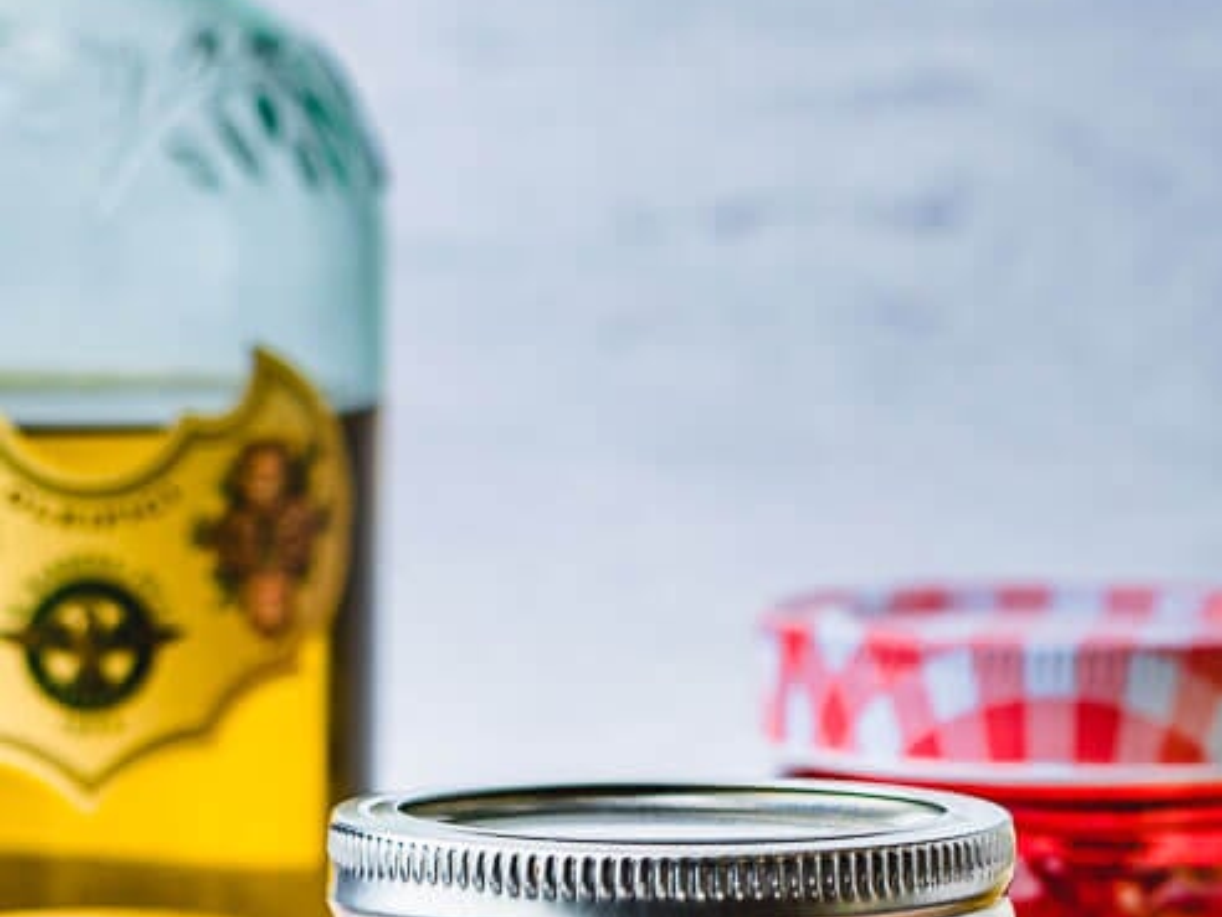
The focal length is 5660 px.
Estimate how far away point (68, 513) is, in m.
0.692
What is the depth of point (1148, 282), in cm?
85.1
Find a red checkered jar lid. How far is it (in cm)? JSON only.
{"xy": [1059, 682], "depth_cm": 68.3}
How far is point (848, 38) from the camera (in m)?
0.843
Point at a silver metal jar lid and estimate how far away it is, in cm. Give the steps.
Pixel: (671, 888)
Edges: (334, 893), (1004, 888)
Size in the image = √((1004 − 334)² + (893 − 888)²) = 670 px
Actual size ≈ 6.8 cm
Depth = focal length × actual size / size in the image = 5660 × 6.8 / 670 = 57.4 cm
